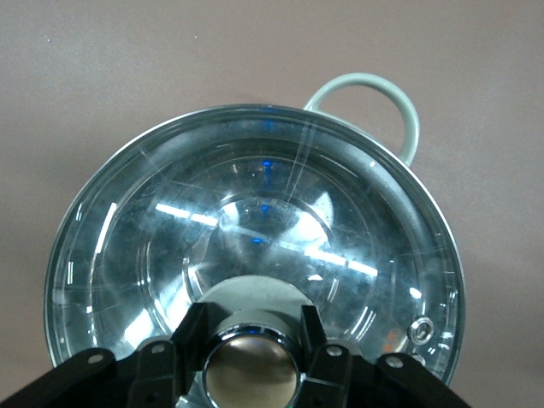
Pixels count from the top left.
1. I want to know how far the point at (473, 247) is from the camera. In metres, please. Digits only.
0.324
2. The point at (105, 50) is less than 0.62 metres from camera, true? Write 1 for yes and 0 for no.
1
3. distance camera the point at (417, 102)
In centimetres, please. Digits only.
31.0
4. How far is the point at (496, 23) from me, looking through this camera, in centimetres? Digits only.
30.2
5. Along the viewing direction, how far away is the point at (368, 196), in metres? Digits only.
0.190
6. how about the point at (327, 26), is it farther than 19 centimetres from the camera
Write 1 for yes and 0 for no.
1
